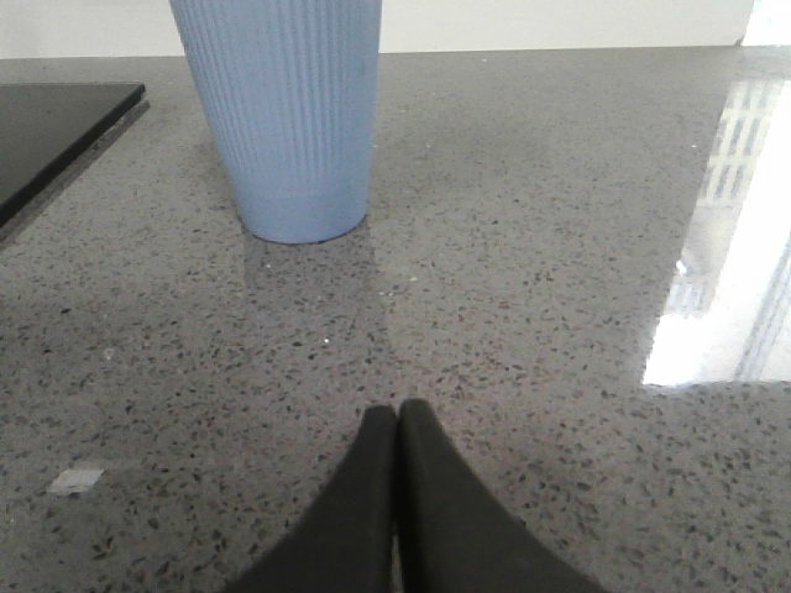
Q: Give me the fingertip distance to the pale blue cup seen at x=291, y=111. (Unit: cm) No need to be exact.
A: About 14 cm.
